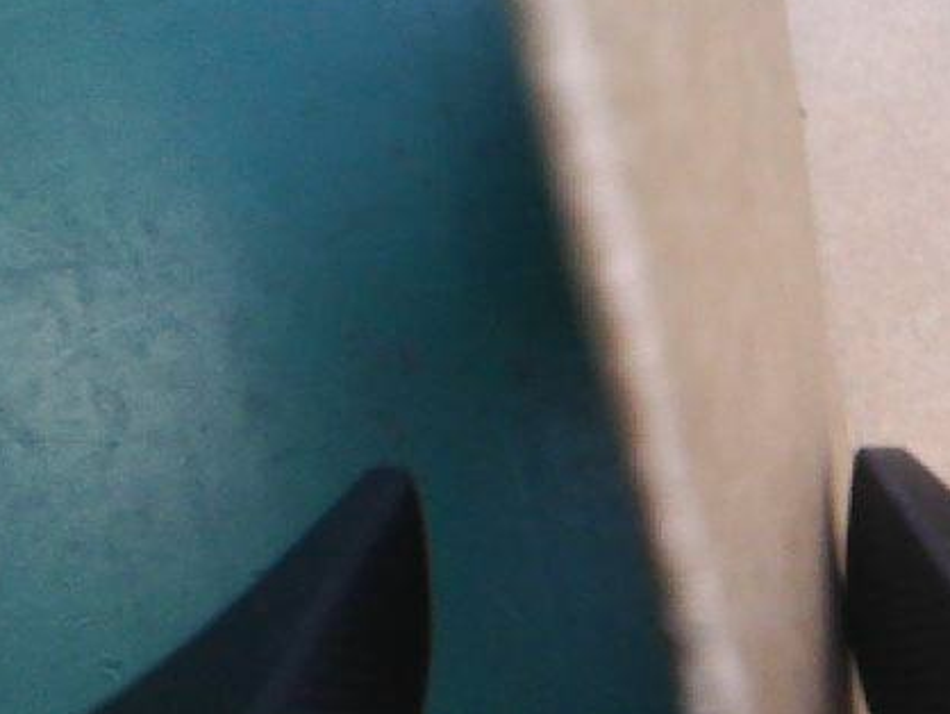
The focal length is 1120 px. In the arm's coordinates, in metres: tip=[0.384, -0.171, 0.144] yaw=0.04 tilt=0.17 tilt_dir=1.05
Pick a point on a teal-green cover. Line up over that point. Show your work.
Teal-green cover: at (157, 212)
Where the gripper would land: (592, 348)
Offset right in the image: about -0.068 m
Offset up in the image: about 0.026 m
Image right, in the arm's axes = (cos(yaw), sin(yaw)) = (cos(0.04), sin(0.04)) = (0.999, 0.040)
Image up, in the arm's axes = (-sin(yaw), cos(yaw)) = (-0.040, 0.999)
Move = offset right * image right + offset up * image up = -0.068 * (0.999, 0.040) + 0.026 * (-0.040, 0.999) = (-0.069, 0.023) m
Goal = tip + move = (0.384, -0.171) + (-0.069, 0.023) = (0.315, -0.148) m
Length of the move = sqrt((-0.069)^2 + 0.023^2) = 0.073 m
Lined up already (within 0.02 m)? 0.073 >= 0.02, so no
